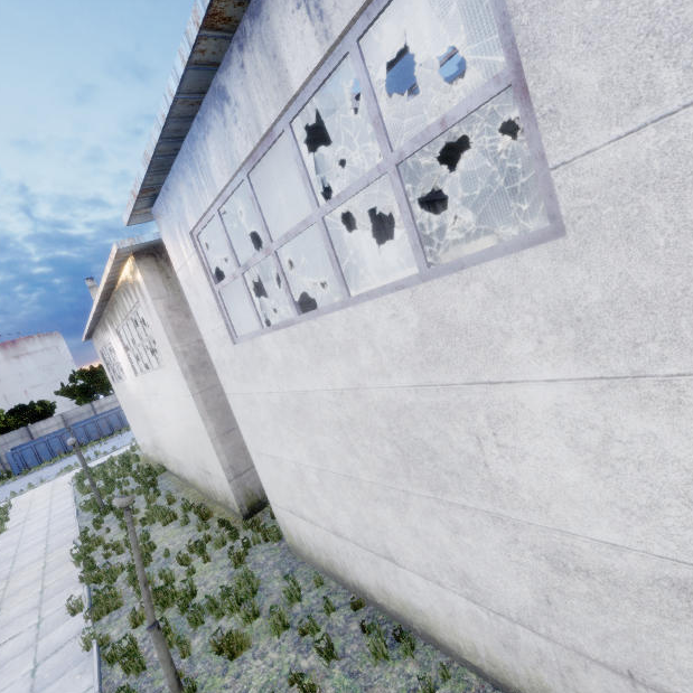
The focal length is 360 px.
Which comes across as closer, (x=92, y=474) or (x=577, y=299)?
(x=577, y=299)

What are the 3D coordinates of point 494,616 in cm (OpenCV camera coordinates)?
(162, 295, 390)

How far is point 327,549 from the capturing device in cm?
661

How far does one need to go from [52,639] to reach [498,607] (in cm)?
1008

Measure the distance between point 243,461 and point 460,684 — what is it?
7.50 metres

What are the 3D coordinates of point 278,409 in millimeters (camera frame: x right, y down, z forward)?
(-1160, 1069, 6113)

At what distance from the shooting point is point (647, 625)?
2.68 metres

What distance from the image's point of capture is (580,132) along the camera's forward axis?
2.00 metres

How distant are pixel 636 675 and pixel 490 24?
8.53 metres

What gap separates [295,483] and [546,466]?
487 cm

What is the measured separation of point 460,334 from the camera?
3.01 meters

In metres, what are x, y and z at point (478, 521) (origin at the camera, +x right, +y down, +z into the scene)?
(1.33, 1.76, 3.59)

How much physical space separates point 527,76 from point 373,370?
275cm

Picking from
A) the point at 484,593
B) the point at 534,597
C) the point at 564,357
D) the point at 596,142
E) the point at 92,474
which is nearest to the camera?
the point at 596,142

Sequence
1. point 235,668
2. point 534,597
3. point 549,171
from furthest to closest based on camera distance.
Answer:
point 235,668 → point 534,597 → point 549,171

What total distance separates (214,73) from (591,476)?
5570mm

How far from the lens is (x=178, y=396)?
10.9m

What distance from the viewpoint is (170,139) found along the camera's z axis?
16.9 ft

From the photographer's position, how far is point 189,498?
13.4 m

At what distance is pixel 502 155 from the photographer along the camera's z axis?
14124mm

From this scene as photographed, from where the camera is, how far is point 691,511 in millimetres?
2224

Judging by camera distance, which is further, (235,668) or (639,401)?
(235,668)

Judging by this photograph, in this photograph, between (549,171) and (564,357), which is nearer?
(549,171)
